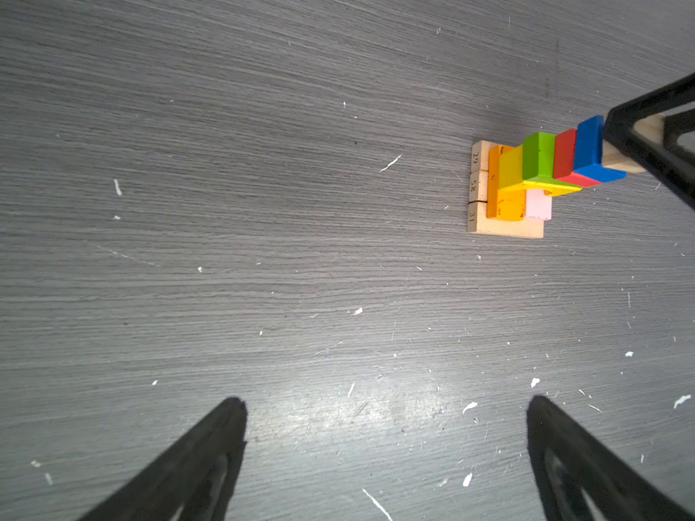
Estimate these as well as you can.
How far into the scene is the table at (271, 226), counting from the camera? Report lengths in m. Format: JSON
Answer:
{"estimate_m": 0.222}
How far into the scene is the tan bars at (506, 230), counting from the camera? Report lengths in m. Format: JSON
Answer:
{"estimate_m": 0.246}
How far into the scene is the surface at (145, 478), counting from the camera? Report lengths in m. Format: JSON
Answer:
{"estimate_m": 0.071}
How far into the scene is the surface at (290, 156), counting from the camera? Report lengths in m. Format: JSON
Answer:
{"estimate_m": 0.224}
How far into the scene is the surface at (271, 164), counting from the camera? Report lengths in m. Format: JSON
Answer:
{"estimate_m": 0.221}
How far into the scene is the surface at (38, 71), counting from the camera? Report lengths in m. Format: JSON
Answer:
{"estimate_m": 0.195}
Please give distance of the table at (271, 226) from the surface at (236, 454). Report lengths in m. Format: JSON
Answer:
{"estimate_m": 0.148}
